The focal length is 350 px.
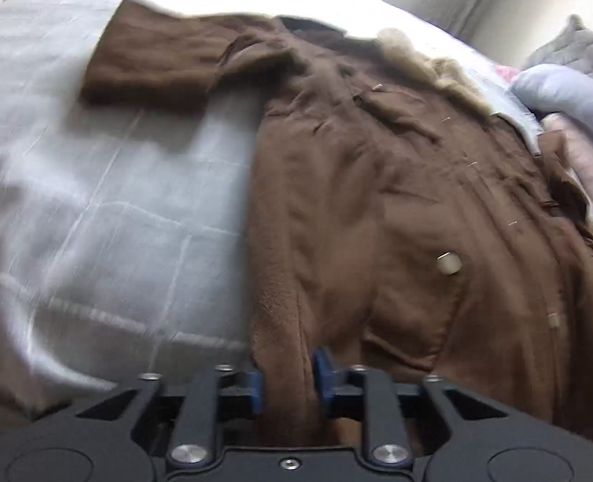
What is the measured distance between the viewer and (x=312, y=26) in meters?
0.492

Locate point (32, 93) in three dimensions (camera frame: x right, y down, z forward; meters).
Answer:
(-0.243, -0.146, 0.230)

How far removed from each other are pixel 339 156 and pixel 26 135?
0.257 meters

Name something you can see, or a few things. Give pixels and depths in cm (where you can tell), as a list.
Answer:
- bed [65,221]: 17.4 cm
- brown coat [411,202]
- buttons [448,265]

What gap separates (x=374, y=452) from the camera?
0.058 m

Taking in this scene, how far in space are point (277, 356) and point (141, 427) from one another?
7.7 centimetres

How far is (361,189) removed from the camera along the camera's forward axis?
10.15 inches

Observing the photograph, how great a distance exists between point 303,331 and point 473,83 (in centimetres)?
66.2

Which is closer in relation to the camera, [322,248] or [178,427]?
[178,427]

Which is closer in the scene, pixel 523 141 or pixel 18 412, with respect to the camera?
pixel 18 412

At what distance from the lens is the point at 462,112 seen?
0.537 meters

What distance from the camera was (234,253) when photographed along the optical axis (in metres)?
0.198

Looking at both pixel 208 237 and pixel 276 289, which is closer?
pixel 276 289

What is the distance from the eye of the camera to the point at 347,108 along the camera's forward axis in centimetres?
34.2

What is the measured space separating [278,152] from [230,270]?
0.100 meters

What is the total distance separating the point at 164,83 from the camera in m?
0.264

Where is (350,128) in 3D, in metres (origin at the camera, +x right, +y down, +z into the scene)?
(0.051, -0.108, 0.314)

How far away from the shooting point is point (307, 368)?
135 millimetres
